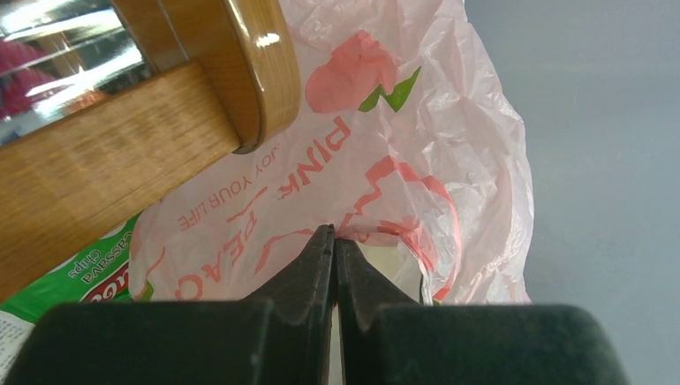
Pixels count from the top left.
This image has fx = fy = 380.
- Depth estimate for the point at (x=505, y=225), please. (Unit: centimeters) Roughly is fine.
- 17 cm.
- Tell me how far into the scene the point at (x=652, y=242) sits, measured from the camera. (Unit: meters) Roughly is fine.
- 0.51 m.
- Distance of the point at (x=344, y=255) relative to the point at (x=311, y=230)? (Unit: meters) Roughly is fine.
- 0.05 m.
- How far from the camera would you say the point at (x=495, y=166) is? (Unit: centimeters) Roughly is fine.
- 18 cm.
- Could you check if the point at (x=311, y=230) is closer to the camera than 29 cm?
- Yes.
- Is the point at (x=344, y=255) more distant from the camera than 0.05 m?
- Yes.
